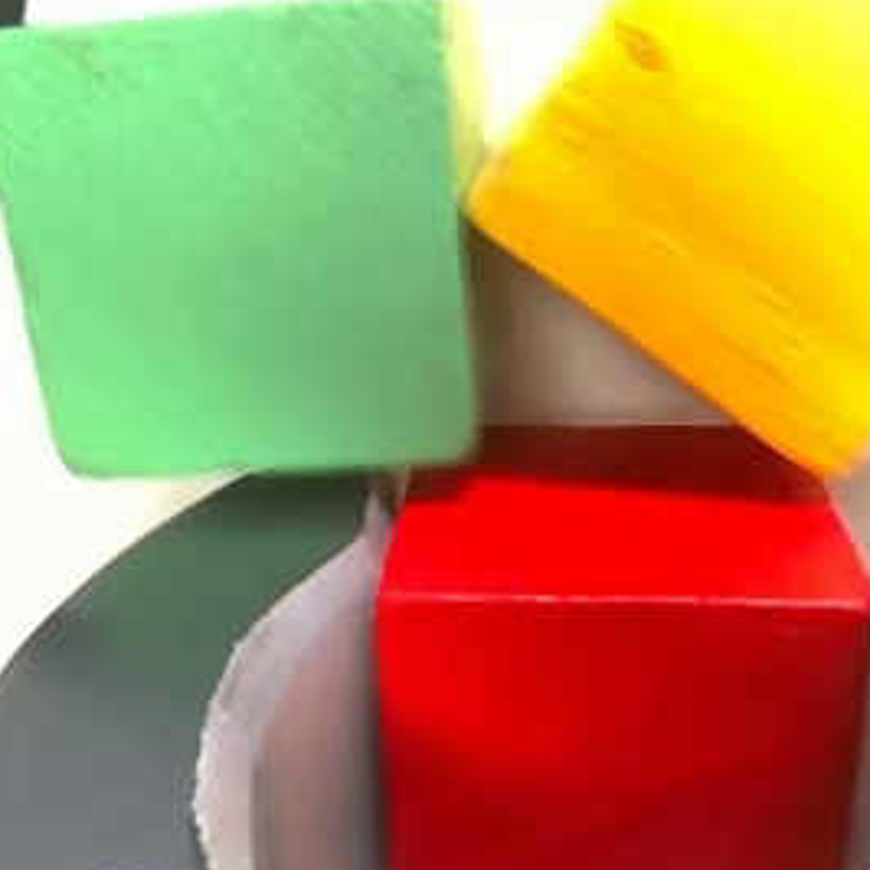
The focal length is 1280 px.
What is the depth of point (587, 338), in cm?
14.9
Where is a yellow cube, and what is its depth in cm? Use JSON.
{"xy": [838, 106], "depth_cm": 9.9}
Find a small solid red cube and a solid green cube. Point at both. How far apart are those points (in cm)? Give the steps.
Small solid red cube: at (619, 613), depth ≈ 10.0 cm
Solid green cube: at (233, 184), depth ≈ 10.8 cm
Offset across the image ≈ 4.8 cm
Depth offset = 10.8 − 10.0 = 0.8 cm
Distance = √(offset across the image² + depth offset²) = √(4.8² + 0.8²) = 4.9 cm
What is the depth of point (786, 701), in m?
0.10
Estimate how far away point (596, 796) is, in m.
0.11
